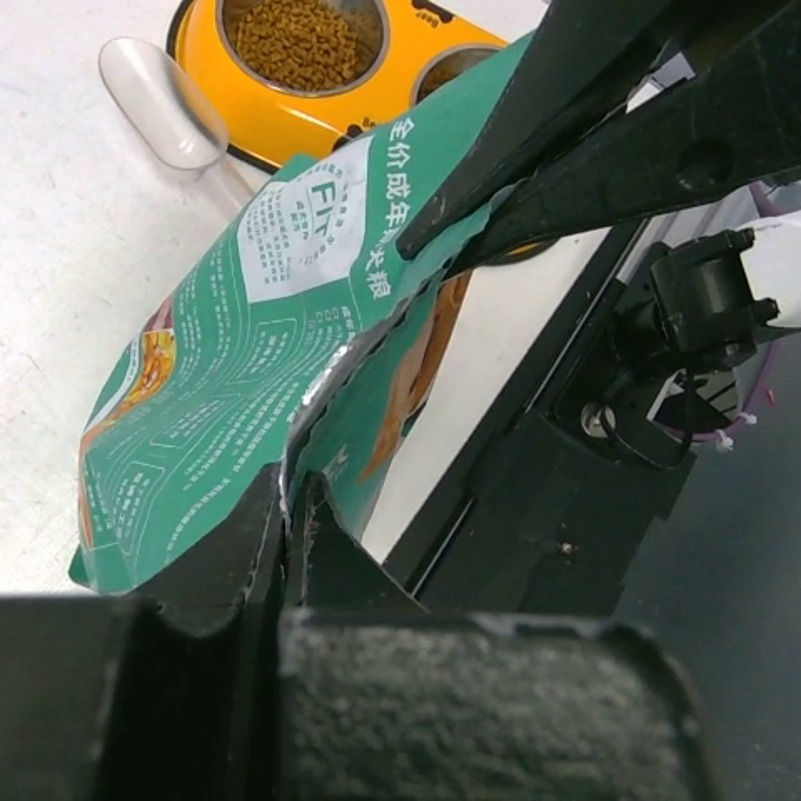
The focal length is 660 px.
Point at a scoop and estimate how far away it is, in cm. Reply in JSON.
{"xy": [159, 99], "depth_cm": 52.9}
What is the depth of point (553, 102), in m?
0.120
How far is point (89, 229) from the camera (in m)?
0.497
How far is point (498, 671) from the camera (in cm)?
3.1
